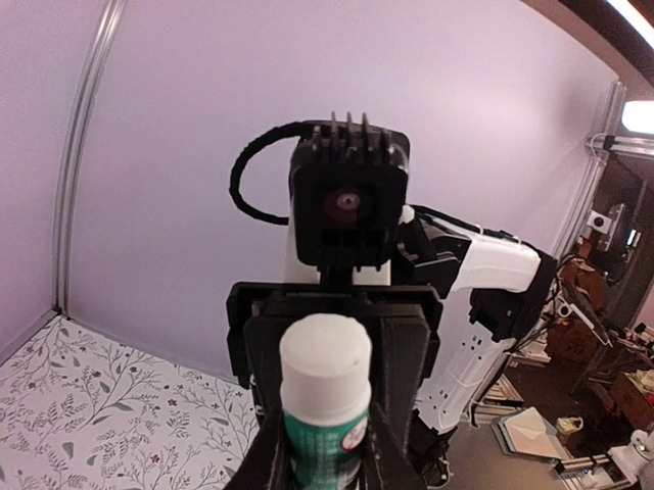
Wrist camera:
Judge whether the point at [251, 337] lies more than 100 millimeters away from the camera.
yes
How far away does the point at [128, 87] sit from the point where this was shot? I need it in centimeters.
roughly 52.7 centimeters
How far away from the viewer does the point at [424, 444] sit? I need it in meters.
roughly 0.482 meters
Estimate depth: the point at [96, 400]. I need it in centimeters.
roughly 45.2 centimeters
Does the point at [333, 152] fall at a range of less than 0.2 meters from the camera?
yes
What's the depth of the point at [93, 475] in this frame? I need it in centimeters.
roughly 33.0 centimeters
